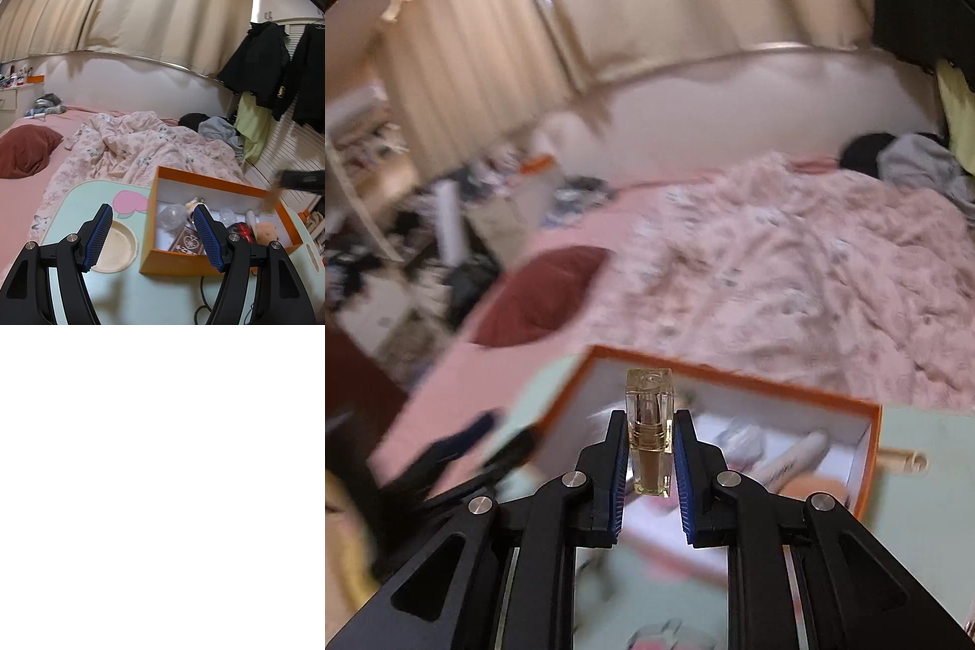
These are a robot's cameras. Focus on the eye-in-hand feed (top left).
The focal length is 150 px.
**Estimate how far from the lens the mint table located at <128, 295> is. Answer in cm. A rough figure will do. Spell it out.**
eleven centimetres

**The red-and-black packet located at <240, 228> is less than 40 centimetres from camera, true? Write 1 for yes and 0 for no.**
1

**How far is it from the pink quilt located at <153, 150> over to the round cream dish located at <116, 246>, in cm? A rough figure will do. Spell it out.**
fifty centimetres

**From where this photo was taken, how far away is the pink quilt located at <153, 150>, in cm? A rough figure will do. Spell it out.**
sixty-four centimetres

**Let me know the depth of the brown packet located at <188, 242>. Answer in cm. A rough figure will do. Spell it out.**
seventeen centimetres

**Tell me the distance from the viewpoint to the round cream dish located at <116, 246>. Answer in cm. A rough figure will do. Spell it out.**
seventeen centimetres

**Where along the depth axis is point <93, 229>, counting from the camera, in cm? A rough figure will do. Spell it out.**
seven centimetres

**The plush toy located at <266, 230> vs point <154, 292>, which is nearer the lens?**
point <154, 292>

